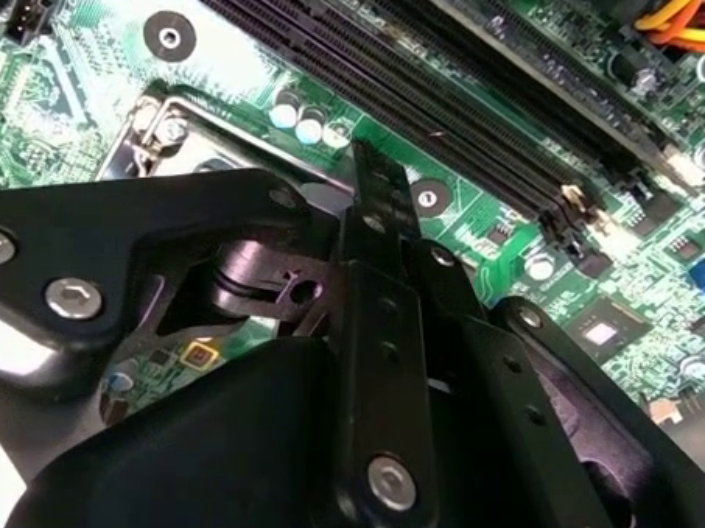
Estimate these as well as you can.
**Question:** What's nearer the camera in this picture, point (x=624, y=197) or point (x=310, y=506)?
**Answer:** Point (x=310, y=506).

**Question:** Is point (x=27, y=223) more than 200 mm from where the picture was taken? Return a boolean.
**Answer:** False

**Question:** For this image, determine the depth of point (x=159, y=441).
**Answer:** 65 mm.

**Question:** Pick the nearer of point (x=3, y=22) and point (x=592, y=405).
**Answer:** Point (x=592, y=405).

**Question:** Please report the distance between the lens and point (x=330, y=438).
**Answer:** 71 mm.

